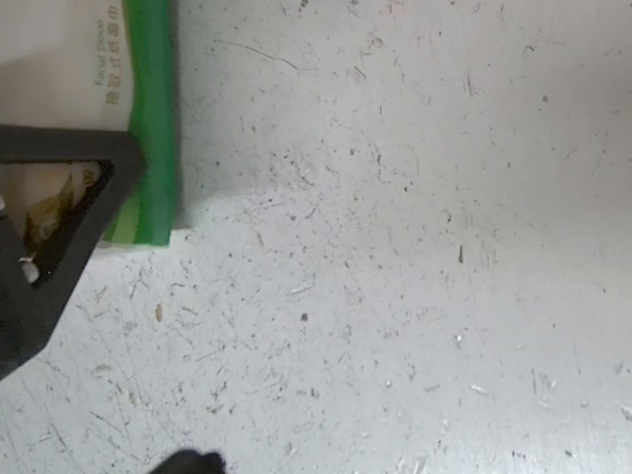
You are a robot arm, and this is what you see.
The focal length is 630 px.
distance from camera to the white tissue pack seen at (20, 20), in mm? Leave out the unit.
251
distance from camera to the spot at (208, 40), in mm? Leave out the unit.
282
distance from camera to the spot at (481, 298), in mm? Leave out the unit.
218
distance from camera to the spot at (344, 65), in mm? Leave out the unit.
246
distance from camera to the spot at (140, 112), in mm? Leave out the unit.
272
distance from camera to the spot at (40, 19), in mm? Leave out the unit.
249
